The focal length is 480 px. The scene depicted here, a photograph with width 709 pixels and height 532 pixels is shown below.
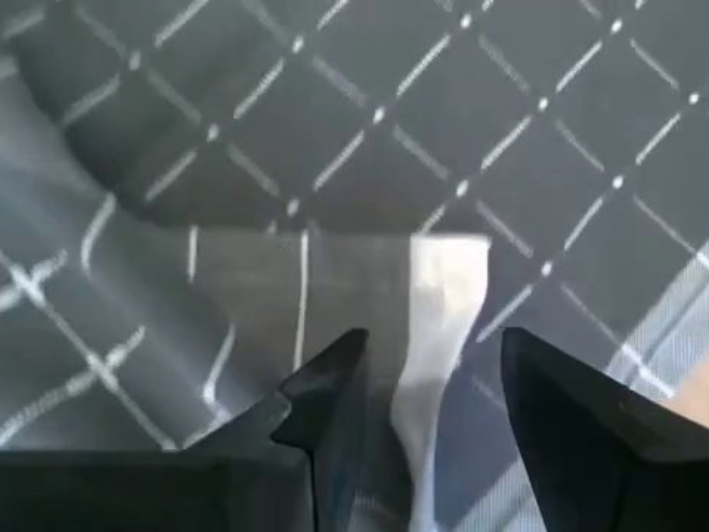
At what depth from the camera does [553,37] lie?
5.24 inches

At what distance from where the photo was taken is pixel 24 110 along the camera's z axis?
136mm

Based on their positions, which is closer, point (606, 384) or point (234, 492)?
point (234, 492)

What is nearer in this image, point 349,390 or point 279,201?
point 349,390

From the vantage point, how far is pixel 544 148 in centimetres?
13.1

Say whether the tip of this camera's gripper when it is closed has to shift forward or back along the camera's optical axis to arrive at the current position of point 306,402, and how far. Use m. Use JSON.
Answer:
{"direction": "back", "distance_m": 0.040}

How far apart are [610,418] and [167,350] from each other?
0.106 metres

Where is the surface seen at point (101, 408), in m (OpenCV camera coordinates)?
(-0.064, 0.036, 0.127)

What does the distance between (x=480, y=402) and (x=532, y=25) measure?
0.108 meters

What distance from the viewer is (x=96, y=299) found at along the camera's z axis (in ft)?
0.427

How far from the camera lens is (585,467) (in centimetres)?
6.6

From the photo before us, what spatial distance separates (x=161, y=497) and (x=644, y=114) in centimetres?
14.8

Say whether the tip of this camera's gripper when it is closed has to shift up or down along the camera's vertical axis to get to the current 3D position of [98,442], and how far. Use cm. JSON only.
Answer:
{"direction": "down", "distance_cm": 2.5}

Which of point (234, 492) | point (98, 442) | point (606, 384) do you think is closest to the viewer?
point (234, 492)

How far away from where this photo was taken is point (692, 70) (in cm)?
13.0

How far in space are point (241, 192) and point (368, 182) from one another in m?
0.035

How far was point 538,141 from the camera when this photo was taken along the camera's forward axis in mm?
131

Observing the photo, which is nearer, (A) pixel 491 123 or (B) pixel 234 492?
(B) pixel 234 492

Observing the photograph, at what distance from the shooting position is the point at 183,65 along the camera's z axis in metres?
0.139

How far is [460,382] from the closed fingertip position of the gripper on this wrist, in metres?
0.023

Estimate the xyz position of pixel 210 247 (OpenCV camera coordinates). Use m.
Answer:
(-0.039, -0.005, 0.134)

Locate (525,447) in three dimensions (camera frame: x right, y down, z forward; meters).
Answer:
(0.033, 0.035, 0.088)

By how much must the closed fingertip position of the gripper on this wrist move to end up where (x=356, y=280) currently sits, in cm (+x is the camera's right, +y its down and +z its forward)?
(-2.0, -1.5, 2.2)

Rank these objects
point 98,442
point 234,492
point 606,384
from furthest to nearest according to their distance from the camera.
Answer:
point 98,442 > point 606,384 > point 234,492

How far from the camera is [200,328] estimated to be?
0.129 m

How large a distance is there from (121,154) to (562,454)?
0.131m

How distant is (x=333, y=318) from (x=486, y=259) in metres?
0.045
